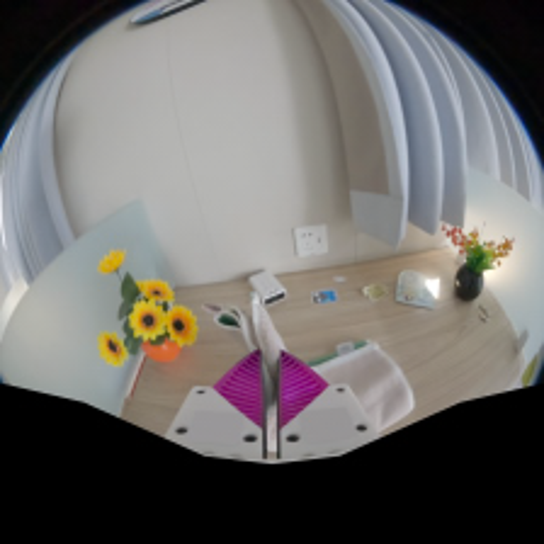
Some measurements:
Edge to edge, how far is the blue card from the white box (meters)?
0.065 m.

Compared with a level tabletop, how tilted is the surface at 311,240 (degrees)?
90°.

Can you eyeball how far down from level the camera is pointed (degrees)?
34°.

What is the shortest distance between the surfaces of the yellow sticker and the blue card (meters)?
0.072 m.

